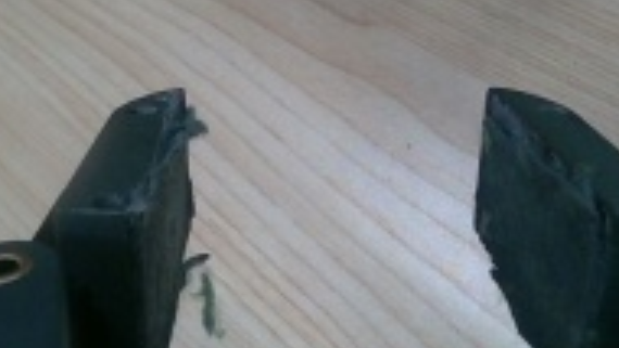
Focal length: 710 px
- State how much farther from the camera pixel (89, 121) is than pixel (382, 141). Report lengths in cm. Roughly is fine.
- approximately 3 centimetres
- How far away from the viewer does pixel (314, 294) sit, in cm? Roughly is fine.
- approximately 18 centimetres
- Taking pixel (565, 226) as the closer one, how much farther is pixel (239, 76), in cm? Roughly is fine.
- approximately 13 centimetres
- Range to pixel (285, 79), in cm? Roughly is fine.
- approximately 21 centimetres
- If I'm looking through this camera, how far away is pixel (219, 92), in cm? Roughly is fine.
- approximately 21 centimetres
- How long would a straight line from pixel (89, 121) to pixel (382, 141) be, in cm? Roughly is fine.
- approximately 10 centimetres
